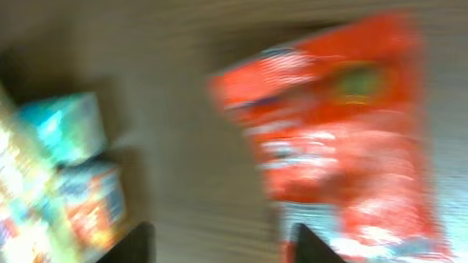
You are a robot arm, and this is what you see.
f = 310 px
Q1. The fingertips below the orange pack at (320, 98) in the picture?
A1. yes

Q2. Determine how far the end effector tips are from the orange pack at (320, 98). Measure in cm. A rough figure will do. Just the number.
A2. 11

